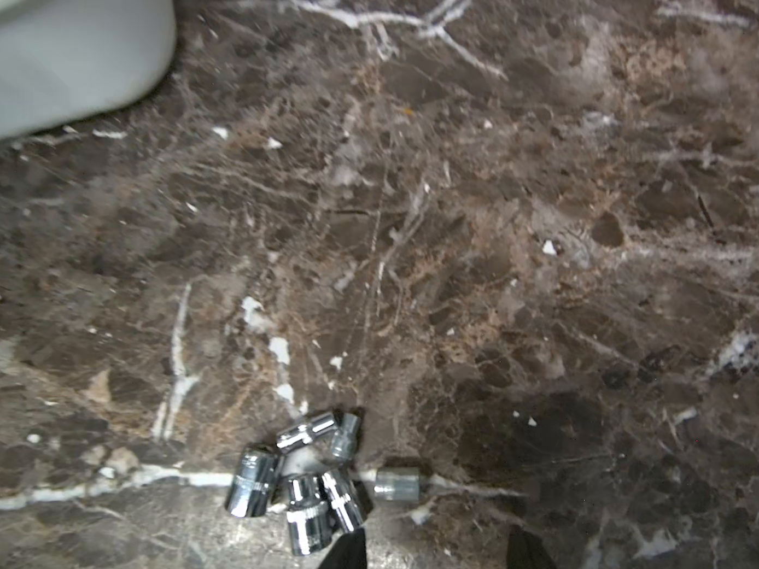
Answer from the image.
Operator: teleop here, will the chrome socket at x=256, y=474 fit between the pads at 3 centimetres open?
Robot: yes
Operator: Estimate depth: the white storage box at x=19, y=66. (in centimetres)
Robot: Looks like 15.3 centimetres.
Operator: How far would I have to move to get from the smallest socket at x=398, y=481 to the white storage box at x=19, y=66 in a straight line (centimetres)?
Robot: Approximately 22.6 centimetres.
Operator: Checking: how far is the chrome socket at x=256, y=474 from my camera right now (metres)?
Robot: That's 0.155 metres.
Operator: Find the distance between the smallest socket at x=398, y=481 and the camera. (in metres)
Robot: That's 0.159 metres.
